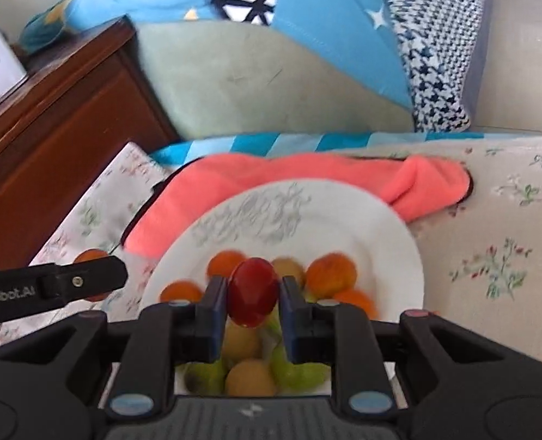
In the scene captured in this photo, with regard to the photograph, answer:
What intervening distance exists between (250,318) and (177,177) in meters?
0.263

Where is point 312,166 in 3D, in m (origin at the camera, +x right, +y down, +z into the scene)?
(0.034, -0.044, 0.334)

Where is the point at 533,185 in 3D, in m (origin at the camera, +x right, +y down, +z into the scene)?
(0.201, -0.023, 0.263)

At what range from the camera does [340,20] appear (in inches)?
12.38

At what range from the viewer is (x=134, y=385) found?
6.2 cm

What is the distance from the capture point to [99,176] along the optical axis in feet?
1.441

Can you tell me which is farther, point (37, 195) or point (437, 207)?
point (37, 195)

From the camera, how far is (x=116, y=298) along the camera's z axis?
34.7 centimetres

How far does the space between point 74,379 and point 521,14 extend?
1.515 metres

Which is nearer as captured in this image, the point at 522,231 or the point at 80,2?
the point at 522,231

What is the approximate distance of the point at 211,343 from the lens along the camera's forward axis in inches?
3.68

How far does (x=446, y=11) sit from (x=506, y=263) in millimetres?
485

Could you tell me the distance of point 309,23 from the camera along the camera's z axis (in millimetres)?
326

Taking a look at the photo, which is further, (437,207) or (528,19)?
(528,19)

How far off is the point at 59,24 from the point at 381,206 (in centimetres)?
53.1

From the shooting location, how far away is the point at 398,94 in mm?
364

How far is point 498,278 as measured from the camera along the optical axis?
0.751 feet

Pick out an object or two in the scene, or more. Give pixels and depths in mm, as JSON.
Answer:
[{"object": "blurred white plate", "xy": [393, 260], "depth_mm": 251}, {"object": "red plum-like fruit", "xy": [254, 298], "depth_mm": 134}]
